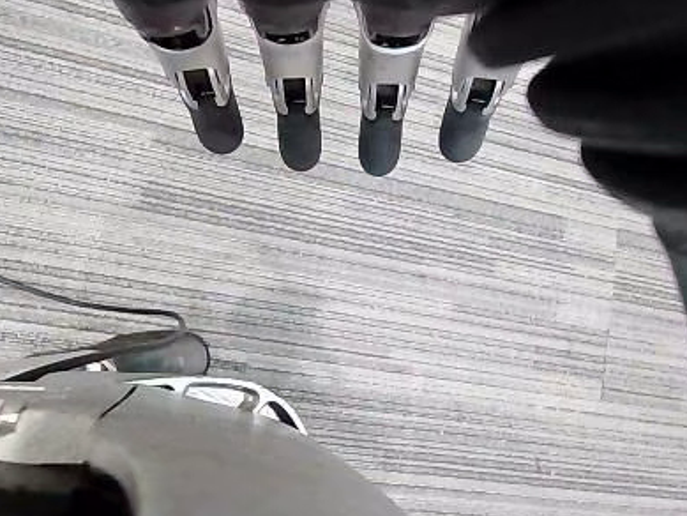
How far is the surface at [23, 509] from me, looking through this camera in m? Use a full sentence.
In this image, the depth of the surface at [23, 509] is roughly 0.137 meters.
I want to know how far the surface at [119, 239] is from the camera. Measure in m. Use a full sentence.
Along the camera's viewing axis, the surface at [119, 239] is 0.581 meters out.
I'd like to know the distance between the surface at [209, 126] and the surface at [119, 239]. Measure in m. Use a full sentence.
Taking depth into account, the surface at [209, 126] and the surface at [119, 239] are 0.468 meters apart.
